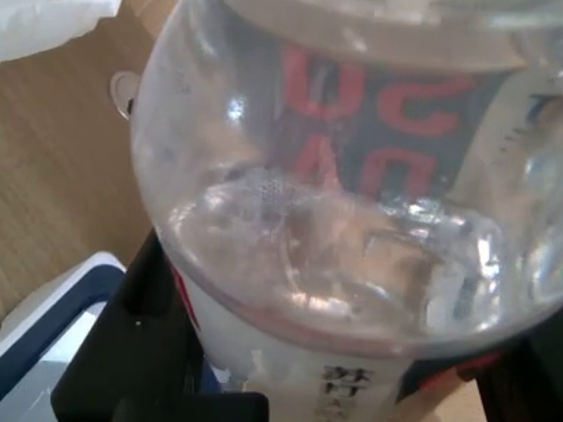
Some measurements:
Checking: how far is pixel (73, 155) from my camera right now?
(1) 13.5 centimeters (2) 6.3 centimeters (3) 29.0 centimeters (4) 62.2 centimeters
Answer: (3)
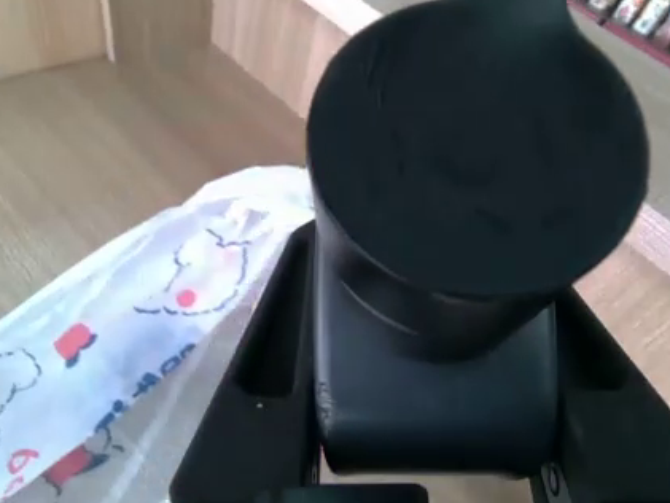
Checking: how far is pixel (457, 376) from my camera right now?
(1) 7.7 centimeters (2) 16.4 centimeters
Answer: (1)
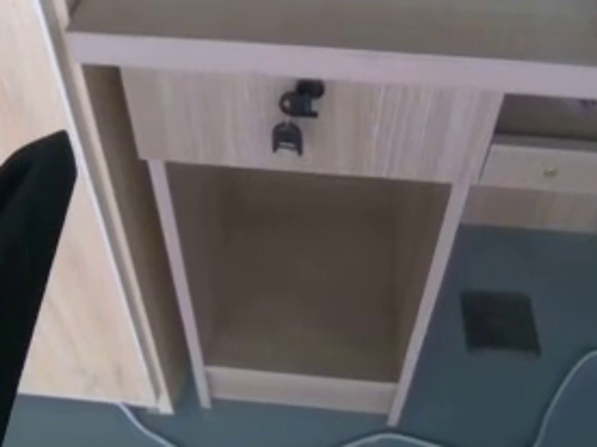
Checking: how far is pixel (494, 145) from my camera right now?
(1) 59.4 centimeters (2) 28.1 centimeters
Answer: (1)
